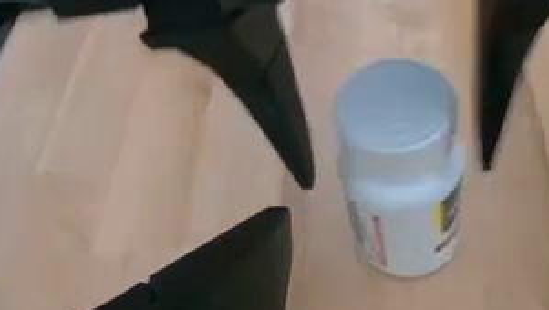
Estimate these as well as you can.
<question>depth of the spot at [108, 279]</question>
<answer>Estimated at 301 mm.</answer>
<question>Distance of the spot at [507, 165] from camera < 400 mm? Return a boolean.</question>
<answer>true</answer>
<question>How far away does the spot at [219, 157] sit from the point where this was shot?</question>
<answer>It's about 330 mm away.</answer>
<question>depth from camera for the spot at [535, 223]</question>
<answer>The camera is 262 mm from the spot at [535, 223].</answer>
